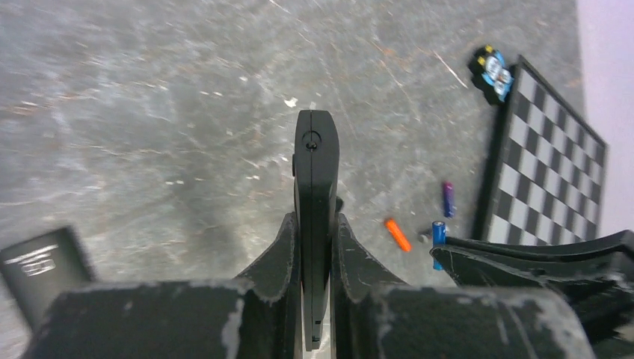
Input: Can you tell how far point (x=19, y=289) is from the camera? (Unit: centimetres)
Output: Point (x=19, y=289) appears at a camera distance of 19.1 centimetres.
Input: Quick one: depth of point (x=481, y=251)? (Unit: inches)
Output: From the lens, point (x=481, y=251) is about 9.5 inches away.
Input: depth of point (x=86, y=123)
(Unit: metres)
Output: The depth of point (x=86, y=123) is 0.219 metres.
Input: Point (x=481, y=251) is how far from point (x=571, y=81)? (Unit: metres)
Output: The actual distance between point (x=571, y=81) and point (x=481, y=251) is close to 0.511 metres.
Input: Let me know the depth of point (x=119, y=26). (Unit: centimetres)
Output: Looking through the camera, point (x=119, y=26) is about 22.9 centimetres away.
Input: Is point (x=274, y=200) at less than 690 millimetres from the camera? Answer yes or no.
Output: yes
